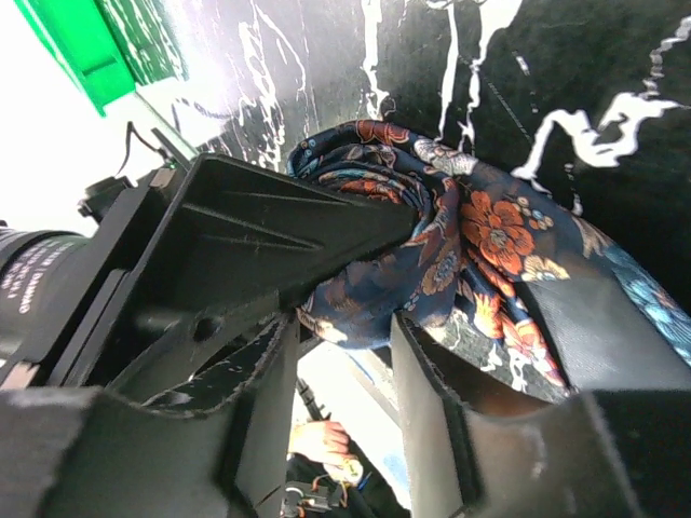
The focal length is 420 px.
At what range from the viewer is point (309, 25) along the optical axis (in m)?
0.167

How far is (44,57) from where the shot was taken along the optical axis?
652 mm

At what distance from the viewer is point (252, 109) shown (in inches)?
10.57

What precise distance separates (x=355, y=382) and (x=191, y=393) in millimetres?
426

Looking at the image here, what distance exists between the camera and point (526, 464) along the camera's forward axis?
0.045 metres

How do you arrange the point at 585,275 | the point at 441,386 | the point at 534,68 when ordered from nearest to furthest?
the point at 441,386, the point at 534,68, the point at 585,275

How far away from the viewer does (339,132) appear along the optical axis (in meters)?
0.165

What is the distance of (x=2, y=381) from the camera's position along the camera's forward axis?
0.343 feet

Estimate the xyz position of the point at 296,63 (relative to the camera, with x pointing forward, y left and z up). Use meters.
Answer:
(0.192, 0.024, 0.092)

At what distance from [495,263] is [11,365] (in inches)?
5.70

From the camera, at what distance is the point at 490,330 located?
165 millimetres

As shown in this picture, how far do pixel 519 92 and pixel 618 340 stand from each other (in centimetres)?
8.3

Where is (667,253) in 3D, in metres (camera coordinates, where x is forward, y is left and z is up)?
(0.102, -0.078, 0.003)

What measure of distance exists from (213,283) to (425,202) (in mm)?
75

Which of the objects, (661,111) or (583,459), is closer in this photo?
(583,459)

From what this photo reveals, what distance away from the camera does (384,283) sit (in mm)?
132

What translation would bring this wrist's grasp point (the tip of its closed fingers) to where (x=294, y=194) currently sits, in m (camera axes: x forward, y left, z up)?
(0.000, 0.018, 0.044)

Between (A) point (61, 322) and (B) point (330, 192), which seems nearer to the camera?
(A) point (61, 322)

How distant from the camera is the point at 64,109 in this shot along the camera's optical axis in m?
0.716

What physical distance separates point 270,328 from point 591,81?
0.335 feet

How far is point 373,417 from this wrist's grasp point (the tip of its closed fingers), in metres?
0.406

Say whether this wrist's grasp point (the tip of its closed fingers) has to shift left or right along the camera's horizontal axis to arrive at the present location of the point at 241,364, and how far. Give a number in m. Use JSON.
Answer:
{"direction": "left", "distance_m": 0.023}

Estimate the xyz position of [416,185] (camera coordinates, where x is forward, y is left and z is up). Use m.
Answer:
(0.147, -0.023, 0.027)

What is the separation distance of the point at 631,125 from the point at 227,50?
224 millimetres

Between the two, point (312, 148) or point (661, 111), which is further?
point (312, 148)

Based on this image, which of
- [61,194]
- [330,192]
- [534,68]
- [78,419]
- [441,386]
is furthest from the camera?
[61,194]

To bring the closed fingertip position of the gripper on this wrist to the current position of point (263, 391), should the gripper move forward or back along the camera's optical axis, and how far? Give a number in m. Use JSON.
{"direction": "back", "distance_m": 0.065}
